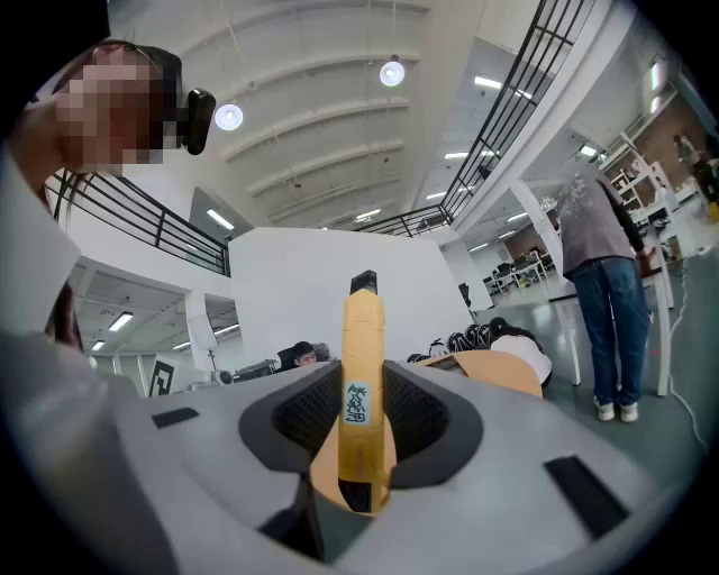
- the spot at (373, 166) rearward offset from the spot at (338, 133): 167 centimeters
- nearer the camera, the spot at (420, 183) or the spot at (302, 277): The spot at (302, 277)
- range the spot at (373, 166) to the spot at (338, 133): 208 centimeters
- closest to lens, the spot at (445, 146) or the spot at (281, 190): The spot at (445, 146)
- the spot at (228, 247) depth from viewpoint: 358 centimeters
- distance the spot at (445, 146) to the spot at (228, 247): 767 centimeters
